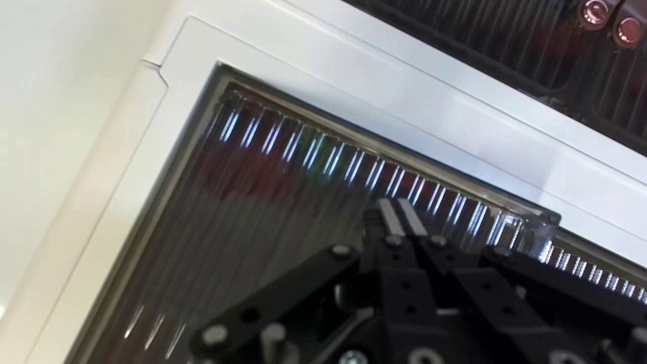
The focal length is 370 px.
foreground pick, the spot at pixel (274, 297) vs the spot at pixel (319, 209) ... the spot at pixel (274, 297)
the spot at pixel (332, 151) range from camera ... 215 mm
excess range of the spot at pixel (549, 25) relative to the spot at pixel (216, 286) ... 35 mm
